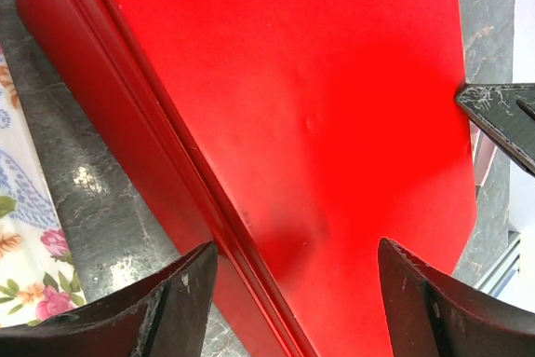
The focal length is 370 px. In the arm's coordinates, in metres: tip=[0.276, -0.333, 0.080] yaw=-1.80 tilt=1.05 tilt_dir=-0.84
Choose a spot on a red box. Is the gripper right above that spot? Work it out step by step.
Red box: pixel (282, 121)
Going straight down, the gripper lands at: (297, 249)
Offset right in the image ~ -0.014 m
Offset up in the image ~ 0.050 m
Image right, in the arm's axes = (cos(yaw), sin(yaw)) = (cos(-1.80), sin(-1.80)) = (-0.227, -0.974)
Image up, in the arm's axes = (-sin(yaw), cos(yaw)) = (0.974, -0.227)
Move = offset right * image right + offset up * image up = -0.014 * (-0.227, -0.974) + 0.050 * (0.974, -0.227) = (0.052, 0.002) m
New position = tip + move = (0.276, -0.333) + (0.052, 0.002) = (0.328, -0.331) m
Distance to move = sqrt(0.052**2 + 0.002**2) = 0.052 m
Lined up (within 0.02 m)? 0.052 >= 0.02, so no
